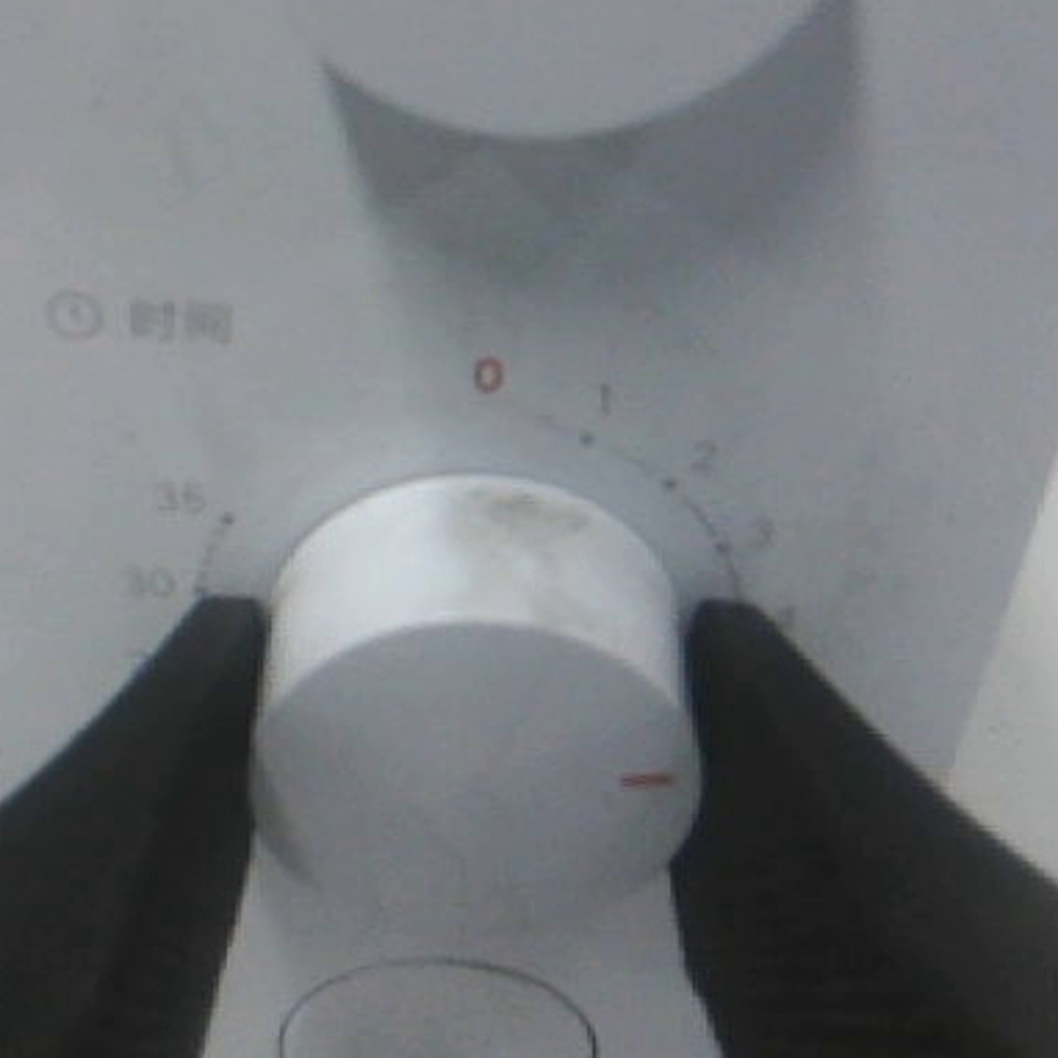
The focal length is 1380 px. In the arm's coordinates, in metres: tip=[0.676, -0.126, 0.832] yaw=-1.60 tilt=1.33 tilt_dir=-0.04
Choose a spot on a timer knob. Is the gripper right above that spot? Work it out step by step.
Timer knob: pixel (463, 740)
Where the gripper would land: (469, 697)
Gap right in the picture ≈ -0.002 m
Gap up in the picture ≈ -0.013 m
Picture right, in the arm's axes = (cos(yaw), sin(yaw)) = (cos(-1.60), sin(-1.60)) = (-0.029, -1.000)
Picture up, in the arm's axes = (-sin(yaw), cos(yaw)) = (1.000, -0.029)
Move = gap right · picture right + gap up · picture up = -0.002 · (-0.029, -1.000) + (-0.013) · (1.000, -0.029) = (-0.013, 0.002) m
Target = tip + move = (0.676, -0.126) + (-0.013, 0.002) = (0.663, -0.124) m
Length of the move = √((-0.013)² + 0.002²) = 0.013 m
Lined up (within 0.02 m)? 0.013 < 0.02, so yes
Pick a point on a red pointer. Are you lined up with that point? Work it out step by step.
Red pointer: pixel (641, 779)
Where the gripper would land: (469, 697)
Gap right in the picture ≈ 0.012 m
Gap up in the picture ≈ -0.014 m
Picture right, in the arm's axes = (cos(yaw), sin(yaw)) = (cos(-1.60), sin(-1.60)) = (-0.029, -1.000)
Picture up, in the arm's axes = (-sin(yaw), cos(yaw)) = (1.000, -0.029)
Move = gap right · picture right + gap up · picture up = 0.012 · (-0.029, -1.000) + (-0.014) · (1.000, -0.029) = (-0.014, -0.012) m
Target = tip + move = (0.676, -0.126) + (-0.014, -0.012) = (0.662, -0.138) m
Length of the move = √((-0.014)² + (-0.012)²) = 0.018 m
Lined up (within 0.02 m)? 0.018 < 0.02, so yes
